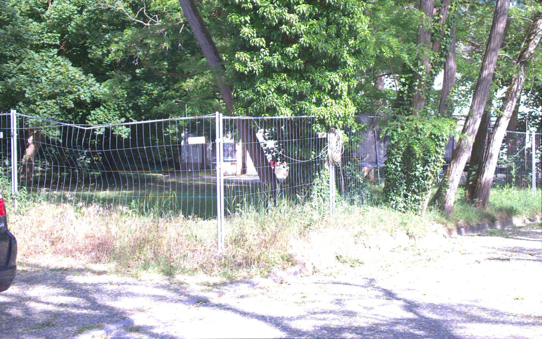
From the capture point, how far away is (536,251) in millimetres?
15183

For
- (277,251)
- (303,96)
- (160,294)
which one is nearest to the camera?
(160,294)

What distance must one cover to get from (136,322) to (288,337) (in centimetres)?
160

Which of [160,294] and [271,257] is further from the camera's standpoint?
[271,257]

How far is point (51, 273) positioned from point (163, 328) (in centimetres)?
370

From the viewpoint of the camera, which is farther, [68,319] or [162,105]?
[162,105]

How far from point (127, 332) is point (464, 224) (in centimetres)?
1098

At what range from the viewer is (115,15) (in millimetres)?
32691

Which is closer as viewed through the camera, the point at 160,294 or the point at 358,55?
the point at 160,294

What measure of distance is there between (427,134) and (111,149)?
84.8 feet

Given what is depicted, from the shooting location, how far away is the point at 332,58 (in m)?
15.1

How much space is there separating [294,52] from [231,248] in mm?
3662

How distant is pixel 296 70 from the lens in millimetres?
14965

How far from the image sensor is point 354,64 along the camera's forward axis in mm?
15018

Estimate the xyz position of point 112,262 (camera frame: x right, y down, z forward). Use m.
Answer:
(-2.07, 1.26, 12.79)

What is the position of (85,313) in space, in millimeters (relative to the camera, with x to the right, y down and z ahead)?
(-1772, 1415, 9346)

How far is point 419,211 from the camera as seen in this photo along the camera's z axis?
17390mm

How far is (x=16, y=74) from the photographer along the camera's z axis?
30329 millimetres

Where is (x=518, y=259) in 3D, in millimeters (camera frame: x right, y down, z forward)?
(3663, 1357, 14187)

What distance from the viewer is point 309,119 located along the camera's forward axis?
15378 mm

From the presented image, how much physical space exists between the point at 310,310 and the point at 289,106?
613 centimetres

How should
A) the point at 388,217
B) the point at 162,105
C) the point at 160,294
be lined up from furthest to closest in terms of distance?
the point at 162,105
the point at 388,217
the point at 160,294

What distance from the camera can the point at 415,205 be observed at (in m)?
17.4
